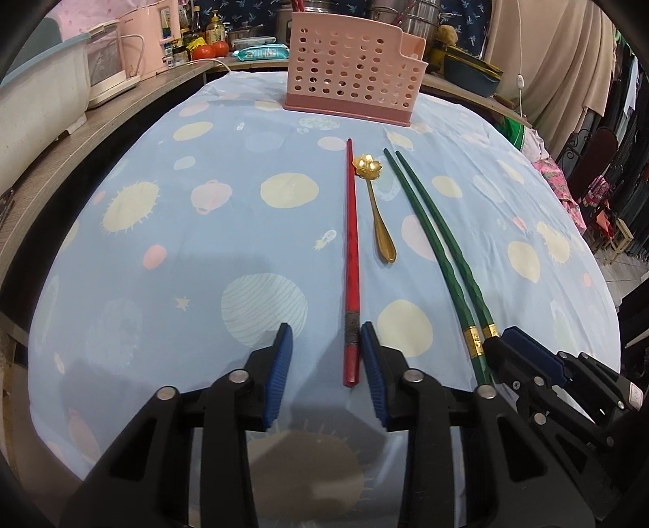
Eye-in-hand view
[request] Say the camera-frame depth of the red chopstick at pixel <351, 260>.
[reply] ~15.6 cm.
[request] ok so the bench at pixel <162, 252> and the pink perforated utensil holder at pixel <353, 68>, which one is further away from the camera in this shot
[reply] The pink perforated utensil holder.
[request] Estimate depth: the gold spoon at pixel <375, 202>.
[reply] ~19.5 cm.
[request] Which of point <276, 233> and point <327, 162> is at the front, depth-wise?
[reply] Point <276, 233>.
